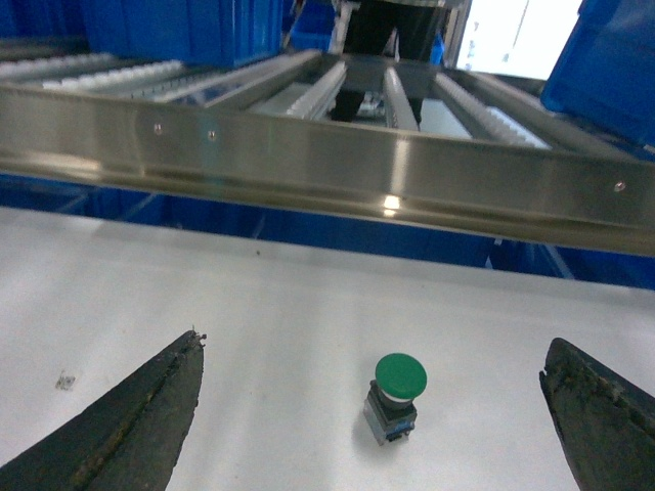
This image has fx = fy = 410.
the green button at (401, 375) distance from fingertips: 21 centimeters
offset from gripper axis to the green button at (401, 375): right 4 centimeters, then down 16 centimeters
